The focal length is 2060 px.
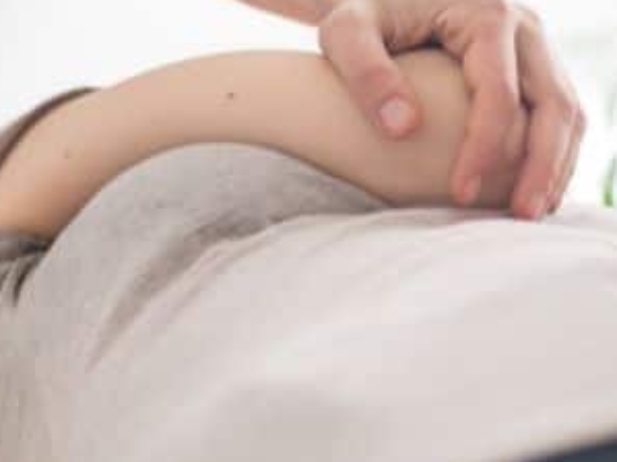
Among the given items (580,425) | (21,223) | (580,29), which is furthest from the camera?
(580,29)

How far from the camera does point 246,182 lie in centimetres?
110

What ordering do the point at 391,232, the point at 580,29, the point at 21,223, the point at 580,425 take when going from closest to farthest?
the point at 580,425
the point at 391,232
the point at 21,223
the point at 580,29

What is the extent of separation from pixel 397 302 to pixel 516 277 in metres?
0.05

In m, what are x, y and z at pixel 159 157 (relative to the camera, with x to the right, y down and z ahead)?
(-0.08, -0.04, 1.16)

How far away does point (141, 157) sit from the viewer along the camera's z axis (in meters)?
1.23

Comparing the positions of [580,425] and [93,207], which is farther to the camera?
[93,207]

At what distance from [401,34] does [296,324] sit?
15.8 inches

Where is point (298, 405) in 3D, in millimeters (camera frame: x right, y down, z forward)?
(-4, 65, 767)

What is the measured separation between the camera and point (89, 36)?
2945 millimetres

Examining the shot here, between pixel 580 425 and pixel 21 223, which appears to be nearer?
pixel 580 425

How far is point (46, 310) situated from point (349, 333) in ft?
1.07

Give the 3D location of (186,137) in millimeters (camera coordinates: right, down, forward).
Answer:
(-71, -55, 1215)

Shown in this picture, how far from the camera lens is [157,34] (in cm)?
300

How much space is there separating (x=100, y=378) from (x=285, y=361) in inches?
7.5

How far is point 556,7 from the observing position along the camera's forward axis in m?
3.38

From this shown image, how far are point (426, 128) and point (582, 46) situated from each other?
2.12 m

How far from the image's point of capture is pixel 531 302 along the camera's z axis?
83cm

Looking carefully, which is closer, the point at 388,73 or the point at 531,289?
the point at 531,289

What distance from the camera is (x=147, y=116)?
1.22 meters

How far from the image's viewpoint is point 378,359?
31.2 inches

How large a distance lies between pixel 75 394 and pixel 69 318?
0.24 feet

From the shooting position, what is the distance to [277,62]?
122 centimetres
